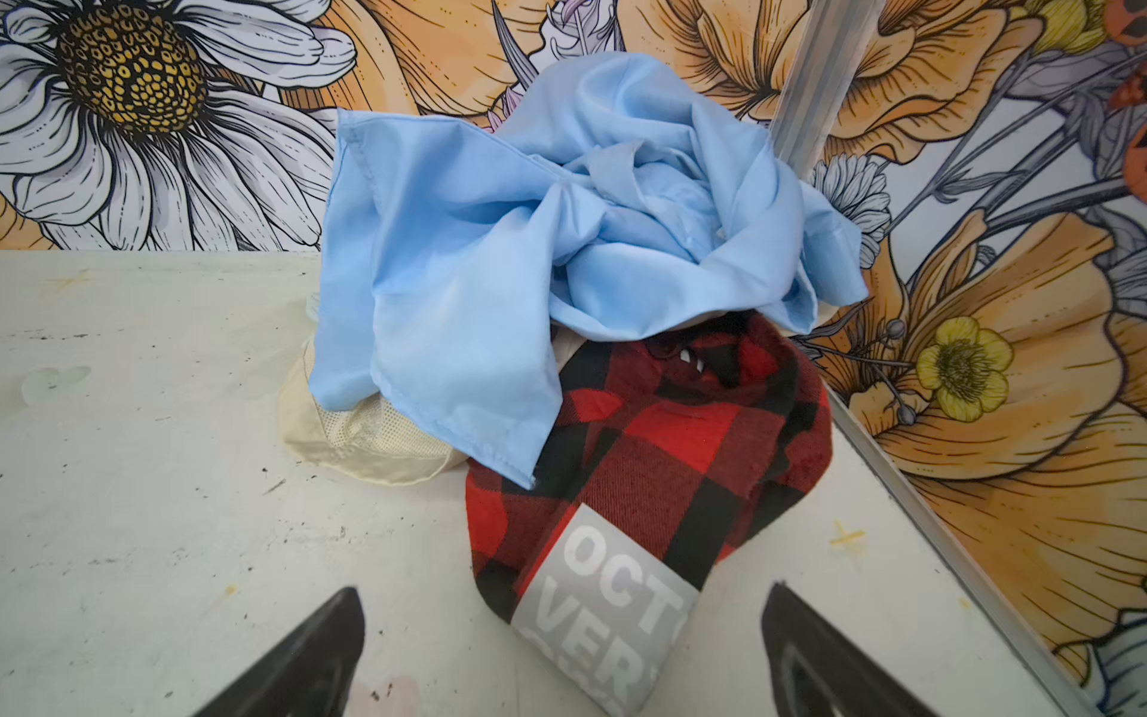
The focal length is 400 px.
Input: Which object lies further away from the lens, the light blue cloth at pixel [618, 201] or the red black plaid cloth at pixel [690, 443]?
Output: The light blue cloth is farther.
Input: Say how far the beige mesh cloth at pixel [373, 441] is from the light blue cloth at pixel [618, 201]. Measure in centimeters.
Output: I get 17.6 cm.
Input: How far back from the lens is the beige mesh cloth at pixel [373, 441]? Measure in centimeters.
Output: I'd say 20.1 cm.
